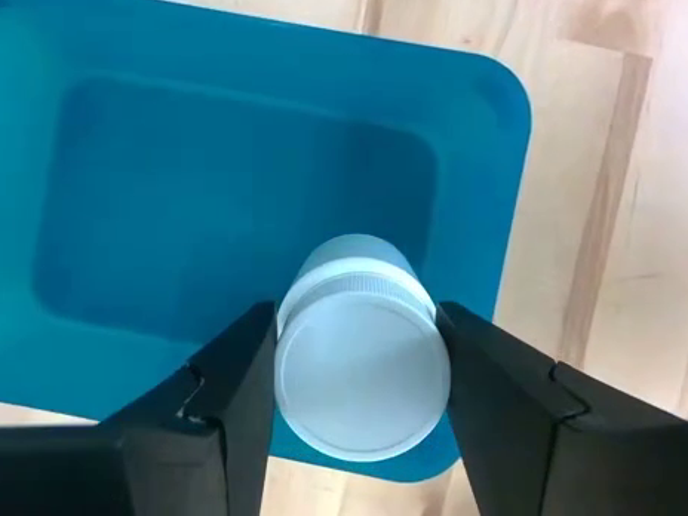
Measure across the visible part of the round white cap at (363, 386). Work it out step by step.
Actual size ≈ 3.5 cm
Edges: (363, 291), (363, 460)
Apparent size = 460 − 291 = 169 px
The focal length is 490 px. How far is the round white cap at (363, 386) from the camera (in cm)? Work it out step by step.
Distance = focal length × actual size ÷ apparent size = 490 × 3.5 ÷ 169 = 10.1 cm
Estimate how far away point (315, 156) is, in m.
0.207
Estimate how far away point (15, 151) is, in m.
0.191
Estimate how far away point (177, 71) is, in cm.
19.2
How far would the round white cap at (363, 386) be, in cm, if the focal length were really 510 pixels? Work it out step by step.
Distance = focal length × actual size ÷ apparent size = 510 × 3.5 ÷ 169 = 10.6 cm
